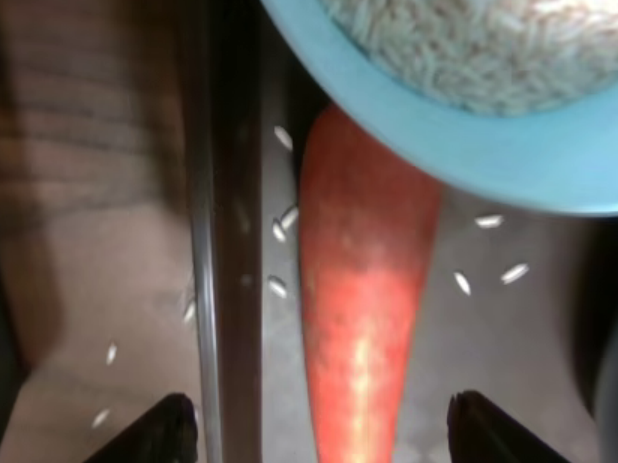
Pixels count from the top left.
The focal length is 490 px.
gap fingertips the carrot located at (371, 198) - 4.4 centimeters.
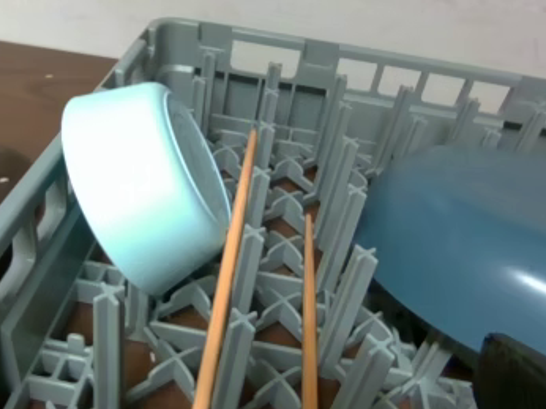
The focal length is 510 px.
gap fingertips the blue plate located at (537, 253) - 19.1 centimeters.
